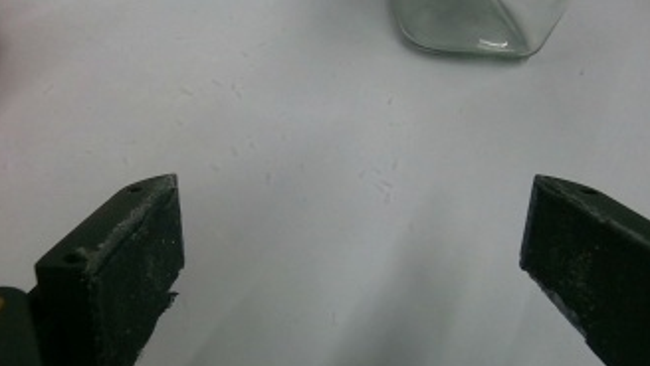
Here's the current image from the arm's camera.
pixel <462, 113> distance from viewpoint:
186 mm
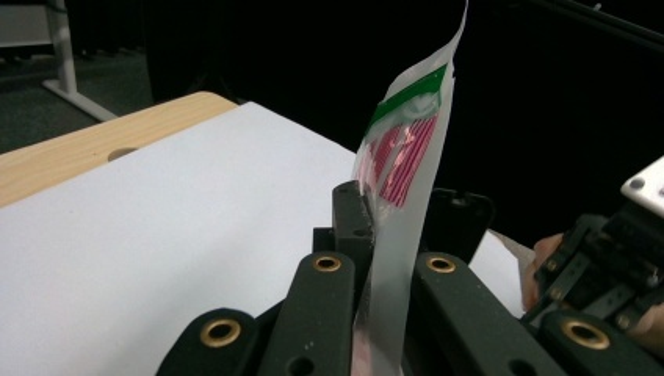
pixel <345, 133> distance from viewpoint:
1403 mm
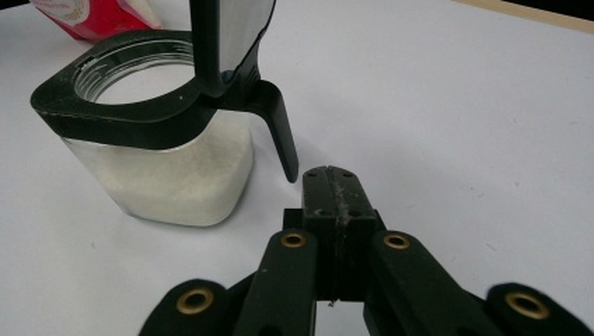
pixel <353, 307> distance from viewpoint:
142 mm
